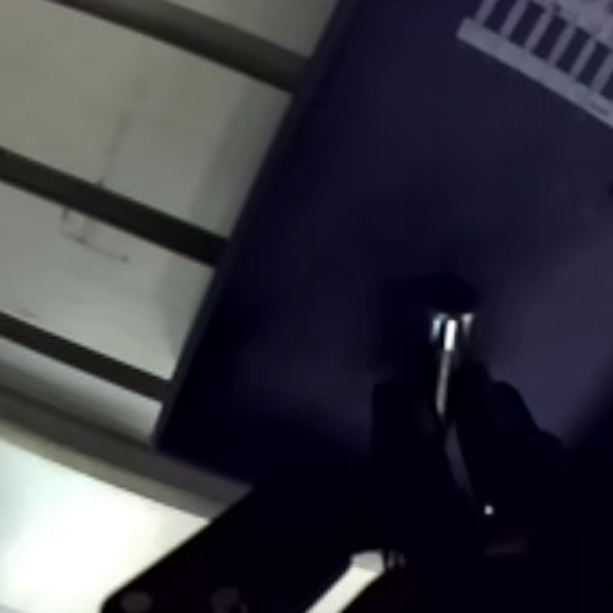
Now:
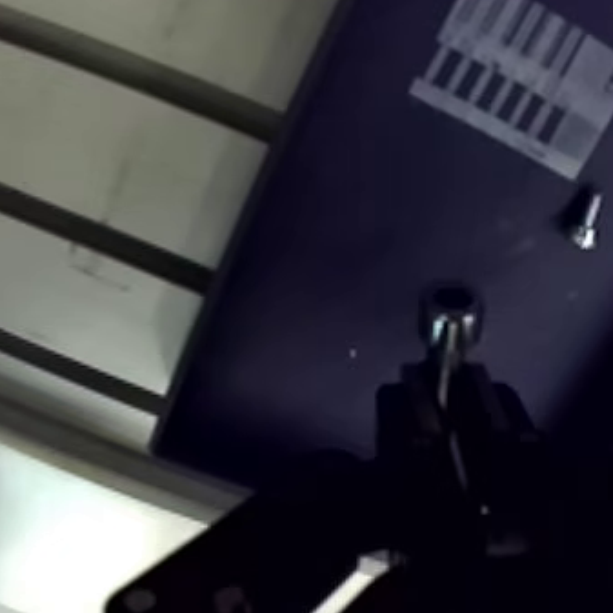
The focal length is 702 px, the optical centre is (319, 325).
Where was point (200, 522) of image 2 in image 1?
[203, 519]
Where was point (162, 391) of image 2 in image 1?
[167, 376]
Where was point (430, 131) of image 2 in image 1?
[479, 82]
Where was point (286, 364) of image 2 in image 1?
[308, 347]
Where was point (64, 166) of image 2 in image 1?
[56, 121]
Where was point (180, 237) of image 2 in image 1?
[187, 201]
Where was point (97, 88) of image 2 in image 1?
[93, 30]
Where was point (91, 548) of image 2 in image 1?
[90, 546]
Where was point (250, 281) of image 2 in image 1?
[268, 252]
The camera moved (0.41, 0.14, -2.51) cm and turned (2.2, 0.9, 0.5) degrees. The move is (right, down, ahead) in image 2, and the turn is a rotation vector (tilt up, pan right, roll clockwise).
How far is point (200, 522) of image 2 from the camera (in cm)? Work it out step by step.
Same point in image 1: (203, 519)
Lens distortion: too large to triangulate
Depth ≈ 23.4 cm
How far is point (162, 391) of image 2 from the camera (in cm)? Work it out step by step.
Same point in image 1: (167, 376)
Lens distortion: small
With the camera's turn undone = (167, 376) rotated by (-2.2, -0.9, -0.5) degrees = (155, 405)
Shift in y = 405 - 391 = 14 px
Pixels from centre = 405 - 325 = 80 px
Depth = (focal length * move down - pixels from centre * move ahead) / shift = (702 * 0.14 - 80 * (-2.51)) / 14 = (98.28 - (-200.8)) / 14 = 299.08 / 14 = 21.4 cm
